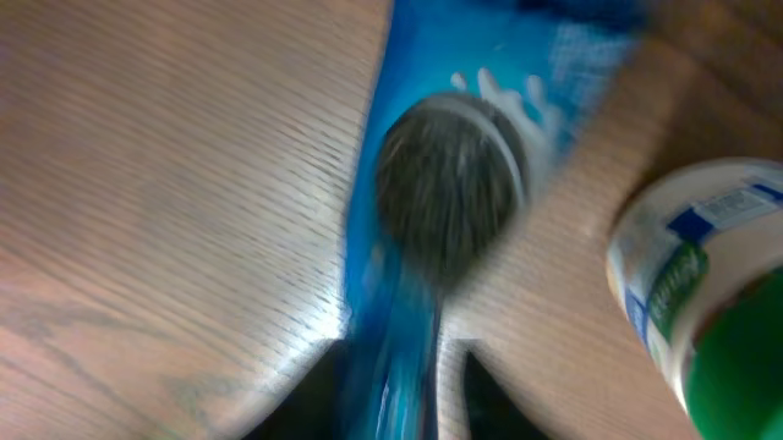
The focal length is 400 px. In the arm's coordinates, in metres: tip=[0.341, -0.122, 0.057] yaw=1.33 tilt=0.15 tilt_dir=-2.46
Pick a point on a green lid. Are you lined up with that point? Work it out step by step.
Green lid: pixel (735, 378)
Spot straight below the gripper: (412, 246)
Error right in the picture ≈ 0.069 m
Error up in the picture ≈ 0.010 m (measured in the arm's xy plane; from this camera angle, the point appears below the landing spot)
Picture right, in the arm's axes = (cos(yaw), sin(yaw)) = (cos(1.33), sin(1.33)) = (0.238, 0.971)
Picture up, in the arm's axes = (-sin(yaw), cos(yaw)) = (-0.971, 0.238)
Move = error right * picture right + error up * picture up = 0.069 * (0.238, 0.971) + 0.010 * (-0.971, 0.238) = (0.007, 0.069) m
New position = tip + move = (0.341, -0.122) + (0.007, 0.069) = (0.348, -0.053) m
Length of the move = sqrt(0.007^2 + 0.069^2) = 0.069 m
Lined up (within 0.02 m)? 0.069 >= 0.02, so no
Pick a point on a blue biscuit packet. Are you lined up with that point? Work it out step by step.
Blue biscuit packet: pixel (529, 54)
Spot straight below the gripper: (412, 246)
Error right in the picture ≈ 0.033 m
Error up in the picture ≈ 0.070 m
Picture right, in the arm's axes = (cos(yaw), sin(yaw)) = (cos(1.33), sin(1.33)) = (0.238, 0.971)
Picture up, in the arm's axes = (-sin(yaw), cos(yaw)) = (-0.971, 0.238)
Move = error right * picture right + error up * picture up = 0.033 * (0.238, 0.971) + 0.070 * (-0.971, 0.238) = (-0.060, 0.049) m
New position = tip + move = (0.341, -0.122) + (-0.060, 0.049) = (0.281, -0.073) m
Length of the move = sqrt((-0.060)^2 + 0.049^2) = 0.077 m
Lined up (within 0.02 m)? 0.077 >= 0.02, so no
